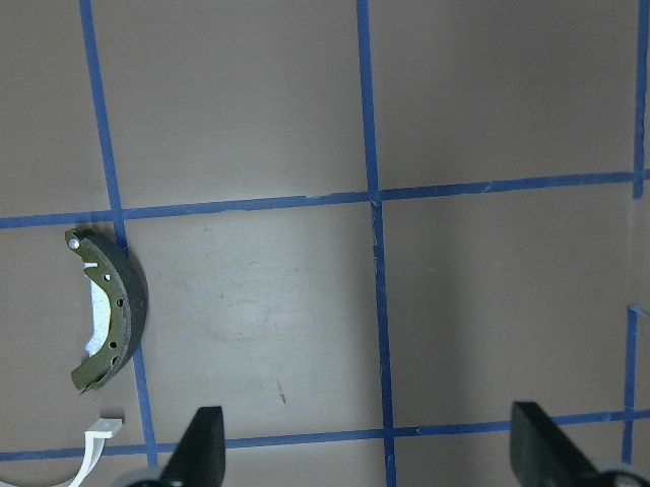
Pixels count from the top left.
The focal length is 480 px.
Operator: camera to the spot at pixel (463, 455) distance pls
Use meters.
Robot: 0.493
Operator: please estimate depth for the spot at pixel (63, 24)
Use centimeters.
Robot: 39.9
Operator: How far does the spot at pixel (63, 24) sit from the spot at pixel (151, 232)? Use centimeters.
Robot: 18.9
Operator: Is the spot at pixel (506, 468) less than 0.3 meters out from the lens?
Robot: No.
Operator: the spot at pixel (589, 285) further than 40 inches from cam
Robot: No.
